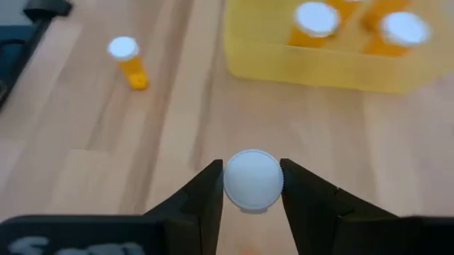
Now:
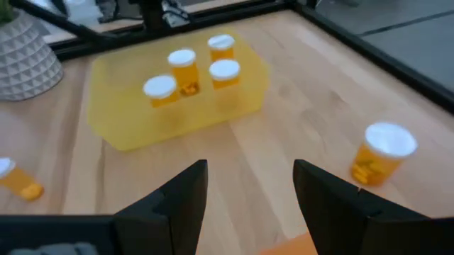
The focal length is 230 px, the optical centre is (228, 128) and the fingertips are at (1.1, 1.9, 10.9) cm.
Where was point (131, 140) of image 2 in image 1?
[252, 69]
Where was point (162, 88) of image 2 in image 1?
[318, 23]
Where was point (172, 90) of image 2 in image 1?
[328, 32]
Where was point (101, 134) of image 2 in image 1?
[228, 50]
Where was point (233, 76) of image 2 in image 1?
[407, 44]
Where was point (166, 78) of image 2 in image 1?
[326, 10]
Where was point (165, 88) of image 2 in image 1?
[321, 27]
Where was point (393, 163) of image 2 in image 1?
out of view
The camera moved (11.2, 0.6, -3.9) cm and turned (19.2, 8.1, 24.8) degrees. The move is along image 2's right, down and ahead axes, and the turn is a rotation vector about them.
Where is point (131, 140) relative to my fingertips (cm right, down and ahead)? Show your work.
Same point in image 1: (252, 69)
Lens distortion: small
Corrected for the turn = (252, 69) rotated by (-19.2, -8.1, -24.8) degrees = (210, 148)
Disparity in x = 210 − 131 = 79 px
Pixels from centre = 210 − 228 = -18 px
Depth = (focal length × move right − pixels from centre × move ahead) ÷ disparity = (230 × 11.2 − (-18) × (-3.9)) ÷ 79 = (2576 − 70.2) ÷ 79 = 2505.8 ÷ 79 = 31.7 cm
Right of the camera = (x − centre x) × depth ÷ focal length = (131 − 228) × 31.7 ÷ 230 = -13.4 cm
Down from the camera = (y − centre y) × depth ÷ focal length = (140 − 128) × 31.7 ÷ 230 = 1.7 cm
Offset = (right, down, depth) − fingertips = (-13.4, 1.7, 31.7) − (1.1, 1.9, 10.9) = (-14.5, -0.2, 20.8) cm
Between the fingers? no
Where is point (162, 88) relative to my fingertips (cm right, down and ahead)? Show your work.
Same point in image 1: (318, 23)
Lens distortion: small
Corrected for the turn = (318, 23) rotated by (-19.2, -8.1, -24.8) degrees = (246, 89)
Disparity in x = 246 − 162 = 84 px
Pixels from centre = 246 − 228 = 18 px
Depth = (focal length × move right − pixels from centre × move ahead) ÷ disparity = (230 × 11.2 − 18 × (-3.9)) ÷ 84 = (2576 − (-70.2)) ÷ 84 = 2646.2 ÷ 84 = 31.5 cm
Right of the camera = (x − centre x) × depth ÷ focal length = (162 − 228) × 31.5 ÷ 230 = -9.0 cm
Down from the camera = (y − centre y) × depth ÷ focal length = (88 − 128) × 31.5 ÷ 230 = -5.5 cm
Offset = (right, down, depth) − fingertips = (-9.0, -5.5, 31.5) − (1.1, 1.9, 10.9) = (-10.1, -7.4, 20.6) cm
Between the fingers? no
